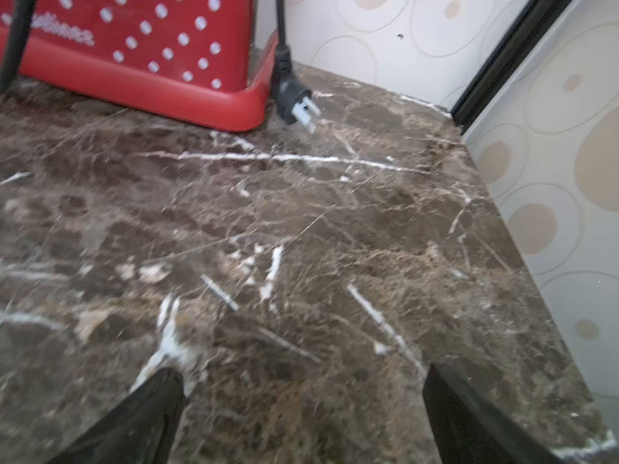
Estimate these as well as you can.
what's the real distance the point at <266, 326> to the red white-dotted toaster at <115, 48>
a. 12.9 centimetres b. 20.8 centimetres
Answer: b.
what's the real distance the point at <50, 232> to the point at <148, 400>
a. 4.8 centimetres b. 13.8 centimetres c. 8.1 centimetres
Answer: b.
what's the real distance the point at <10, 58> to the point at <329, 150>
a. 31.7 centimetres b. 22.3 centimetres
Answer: b.
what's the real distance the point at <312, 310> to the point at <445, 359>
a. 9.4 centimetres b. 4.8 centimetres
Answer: a.
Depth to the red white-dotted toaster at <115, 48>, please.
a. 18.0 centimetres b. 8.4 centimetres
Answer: a.
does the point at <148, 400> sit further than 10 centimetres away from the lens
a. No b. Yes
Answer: a.
